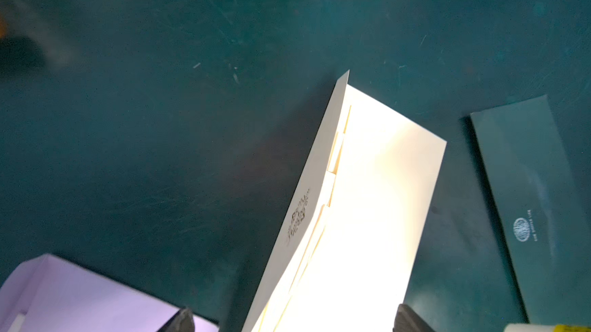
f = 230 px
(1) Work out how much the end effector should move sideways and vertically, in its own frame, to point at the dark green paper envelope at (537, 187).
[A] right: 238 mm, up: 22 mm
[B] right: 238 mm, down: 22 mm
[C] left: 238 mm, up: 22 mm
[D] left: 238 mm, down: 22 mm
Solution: [B] right: 238 mm, down: 22 mm
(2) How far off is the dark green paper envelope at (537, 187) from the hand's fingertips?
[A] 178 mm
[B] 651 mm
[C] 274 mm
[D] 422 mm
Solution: [C] 274 mm
